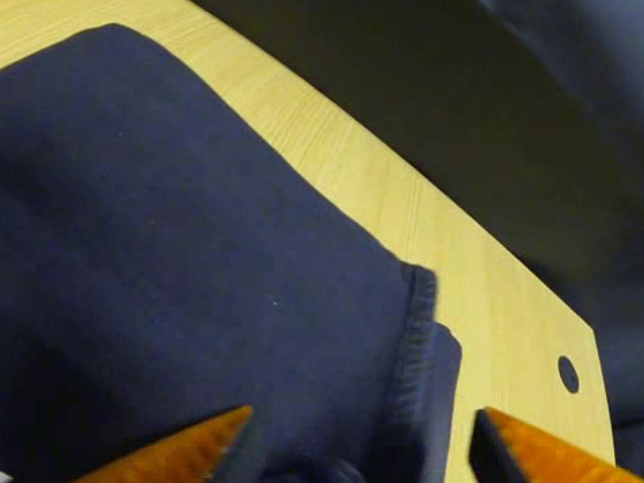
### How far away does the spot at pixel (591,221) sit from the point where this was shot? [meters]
The distance from the camera to the spot at pixel (591,221) is 0.379 meters.

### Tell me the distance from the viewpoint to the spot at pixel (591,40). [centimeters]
Measured from the camera, the spot at pixel (591,40) is 25.4 centimeters away.

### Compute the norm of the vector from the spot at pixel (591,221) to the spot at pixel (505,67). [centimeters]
distance from the spot at pixel (591,221) to the spot at pixel (505,67) is roughly 20.7 centimeters

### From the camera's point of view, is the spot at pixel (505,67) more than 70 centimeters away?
No

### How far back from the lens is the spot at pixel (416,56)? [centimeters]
The camera is separated from the spot at pixel (416,56) by 30.9 centimeters.

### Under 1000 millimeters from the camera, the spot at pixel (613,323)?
Yes

